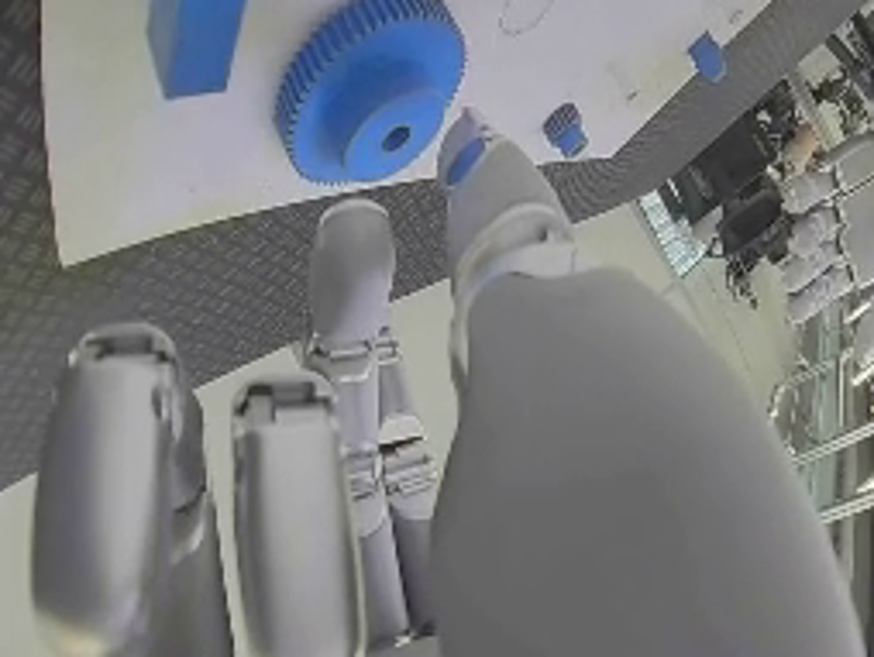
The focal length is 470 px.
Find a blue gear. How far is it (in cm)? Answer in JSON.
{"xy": [383, 73], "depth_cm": 10.9}
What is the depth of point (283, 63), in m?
0.10
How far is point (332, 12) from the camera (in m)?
0.10
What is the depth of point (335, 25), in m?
0.10
